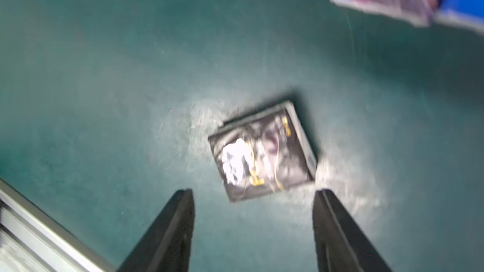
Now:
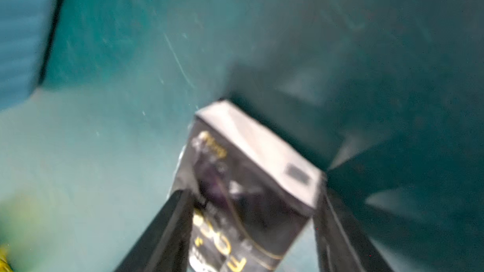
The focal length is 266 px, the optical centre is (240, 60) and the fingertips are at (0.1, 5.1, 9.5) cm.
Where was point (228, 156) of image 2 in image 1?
[290, 136]
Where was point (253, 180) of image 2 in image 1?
[296, 154]
